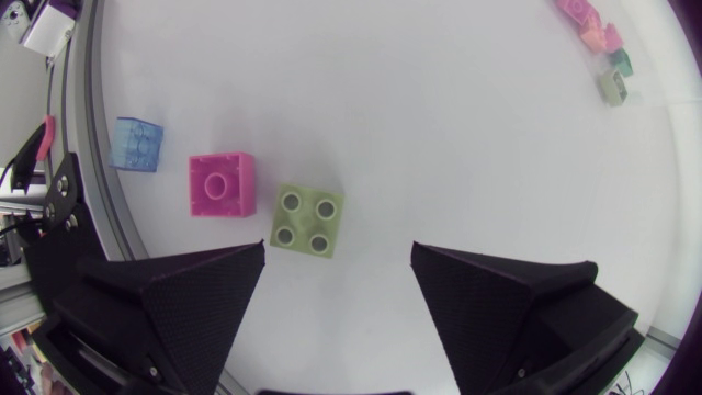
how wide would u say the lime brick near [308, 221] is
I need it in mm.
About 30 millimetres.
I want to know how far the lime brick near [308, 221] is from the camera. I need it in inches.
About 4.4 inches.
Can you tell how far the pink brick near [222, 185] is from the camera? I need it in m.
About 0.115 metres.
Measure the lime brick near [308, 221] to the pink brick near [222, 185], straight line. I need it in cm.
About 4.7 centimetres.
